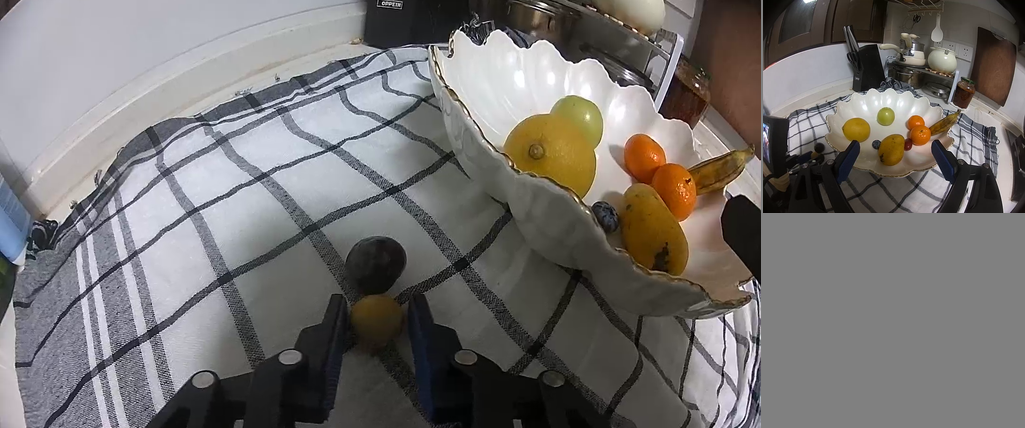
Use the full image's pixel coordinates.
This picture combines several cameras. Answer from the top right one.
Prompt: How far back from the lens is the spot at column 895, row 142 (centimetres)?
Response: From the viewpoint of this photo, the spot at column 895, row 142 is 18.7 cm away.

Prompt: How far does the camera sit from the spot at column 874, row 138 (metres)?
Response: The range from the camera to the spot at column 874, row 138 is 0.237 m.

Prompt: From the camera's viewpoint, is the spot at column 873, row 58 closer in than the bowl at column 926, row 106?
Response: No

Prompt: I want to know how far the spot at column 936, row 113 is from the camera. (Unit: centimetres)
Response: From the viewpoint of this photo, the spot at column 936, row 113 is 26.4 cm away.

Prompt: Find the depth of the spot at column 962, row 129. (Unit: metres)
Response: From the viewpoint of this photo, the spot at column 962, row 129 is 0.289 m away.

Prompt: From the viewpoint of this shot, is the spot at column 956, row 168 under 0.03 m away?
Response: No

